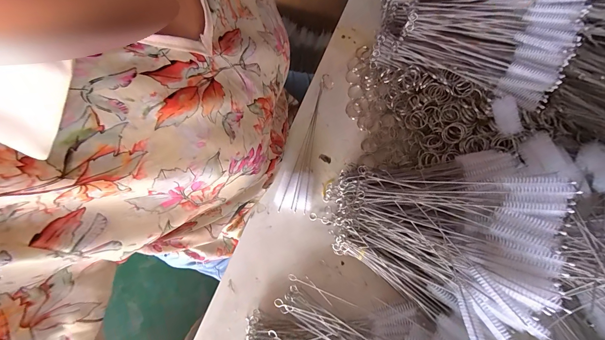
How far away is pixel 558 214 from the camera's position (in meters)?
0.267

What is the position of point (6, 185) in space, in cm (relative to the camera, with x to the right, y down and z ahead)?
(-13.7, 0.7, 12.9)

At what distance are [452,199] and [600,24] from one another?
0.359 meters

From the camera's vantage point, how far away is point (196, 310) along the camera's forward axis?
1.005m

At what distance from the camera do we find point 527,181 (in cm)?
27.9

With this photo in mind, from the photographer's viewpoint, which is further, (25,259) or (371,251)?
(371,251)

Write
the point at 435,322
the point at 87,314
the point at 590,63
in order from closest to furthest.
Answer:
1. the point at 87,314
2. the point at 435,322
3. the point at 590,63

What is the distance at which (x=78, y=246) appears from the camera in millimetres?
180

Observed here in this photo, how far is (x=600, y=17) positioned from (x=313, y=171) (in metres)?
0.454

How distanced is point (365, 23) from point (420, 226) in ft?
1.110

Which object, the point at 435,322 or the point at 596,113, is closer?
the point at 435,322

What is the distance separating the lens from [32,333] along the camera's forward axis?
186 millimetres

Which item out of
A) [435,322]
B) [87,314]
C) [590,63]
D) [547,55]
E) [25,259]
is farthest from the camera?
[590,63]

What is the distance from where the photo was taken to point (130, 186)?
0.179 metres

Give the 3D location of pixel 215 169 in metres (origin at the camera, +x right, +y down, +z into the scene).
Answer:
(-0.072, 0.000, 0.230)

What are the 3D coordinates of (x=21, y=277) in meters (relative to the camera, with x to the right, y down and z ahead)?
(-0.169, 0.064, 0.167)

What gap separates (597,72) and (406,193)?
1.066 feet

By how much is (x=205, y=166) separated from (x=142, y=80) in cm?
7.7

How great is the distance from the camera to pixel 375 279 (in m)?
0.366

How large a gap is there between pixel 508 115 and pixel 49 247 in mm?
454

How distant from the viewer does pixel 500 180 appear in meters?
0.292

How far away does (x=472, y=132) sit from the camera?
0.374 metres

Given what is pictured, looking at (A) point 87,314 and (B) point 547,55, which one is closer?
(A) point 87,314
